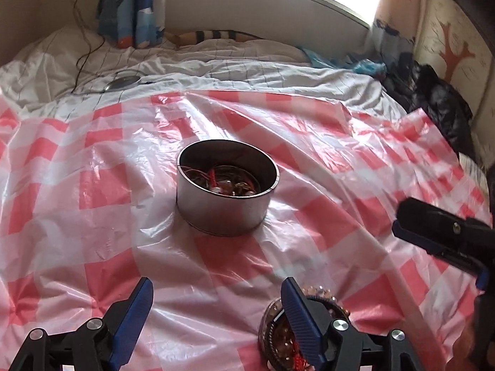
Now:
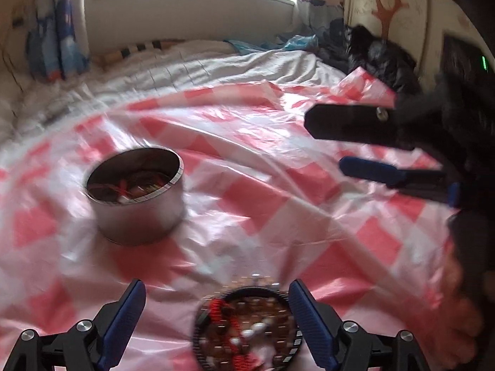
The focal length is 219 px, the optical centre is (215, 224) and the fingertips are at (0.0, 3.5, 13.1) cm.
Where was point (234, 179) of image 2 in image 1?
[314, 196]
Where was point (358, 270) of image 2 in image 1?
[395, 302]
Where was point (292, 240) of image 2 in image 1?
[353, 264]
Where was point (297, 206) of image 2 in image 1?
[363, 236]
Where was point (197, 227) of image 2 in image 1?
[277, 233]
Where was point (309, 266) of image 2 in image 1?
[361, 289]
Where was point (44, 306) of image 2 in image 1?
[104, 276]
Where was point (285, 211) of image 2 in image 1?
[353, 237]
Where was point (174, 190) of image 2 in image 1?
[269, 194]
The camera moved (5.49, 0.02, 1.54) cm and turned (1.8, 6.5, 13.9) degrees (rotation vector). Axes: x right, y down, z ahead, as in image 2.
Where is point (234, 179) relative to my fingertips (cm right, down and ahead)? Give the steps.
Same point in image 1: (314, 196)
Lens distortion: too large to triangulate
Depth ≈ 22.2 cm
Right of the camera ≈ 2.0 cm
Down from the camera ≈ -4.7 cm
Offset = (right, down, depth) − fingertips = (2.0, -4.7, 22.2) − (0.0, 3.5, 13.1) = (2.0, -8.2, 9.1) cm
Would the fingertips close on that exact spot? no
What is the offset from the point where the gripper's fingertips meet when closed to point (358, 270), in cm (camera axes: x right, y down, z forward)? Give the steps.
Same point in image 1: (395, 302)
Lens distortion: too large to triangulate
Depth ≈ 15.3 cm
Right of the camera ≈ 12.1 cm
Down from the camera ≈ 3.9 cm
Offset = (right, down, depth) − fingertips = (12.1, 3.9, 15.3) − (0.0, 3.5, 13.1) = (12.1, 0.4, 2.2) cm
Would the fingertips close on that exact spot? no
